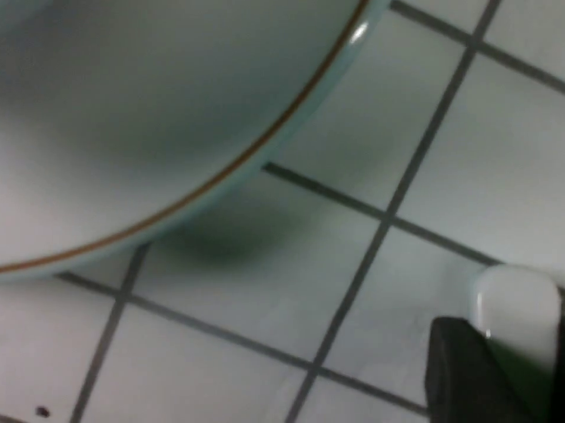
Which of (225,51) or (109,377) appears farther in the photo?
(109,377)

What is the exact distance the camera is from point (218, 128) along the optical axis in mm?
108

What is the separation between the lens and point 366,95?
0.117m

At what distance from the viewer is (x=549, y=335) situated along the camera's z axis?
4.41 inches

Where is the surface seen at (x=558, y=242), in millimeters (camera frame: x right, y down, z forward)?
(65, 7, 124)

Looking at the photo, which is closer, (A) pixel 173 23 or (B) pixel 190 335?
(A) pixel 173 23

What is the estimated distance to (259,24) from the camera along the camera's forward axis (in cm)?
10.4

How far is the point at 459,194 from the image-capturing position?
0.398 ft

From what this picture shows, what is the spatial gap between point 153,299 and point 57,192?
0.033m

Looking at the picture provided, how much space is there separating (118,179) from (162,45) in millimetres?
28

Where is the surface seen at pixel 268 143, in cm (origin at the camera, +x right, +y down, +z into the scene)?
(-0.3, -1.5, 11.6)

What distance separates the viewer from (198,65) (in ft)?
0.348

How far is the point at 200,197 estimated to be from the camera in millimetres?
118

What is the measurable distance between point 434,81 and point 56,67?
77 millimetres

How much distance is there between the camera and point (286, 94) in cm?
11.1

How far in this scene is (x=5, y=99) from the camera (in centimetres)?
10.8

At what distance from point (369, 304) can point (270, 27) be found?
2.61 inches

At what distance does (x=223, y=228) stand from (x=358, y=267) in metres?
0.033

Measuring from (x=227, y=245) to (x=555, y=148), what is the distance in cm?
7.8

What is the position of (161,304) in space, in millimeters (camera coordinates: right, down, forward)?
(-28, 22, 127)
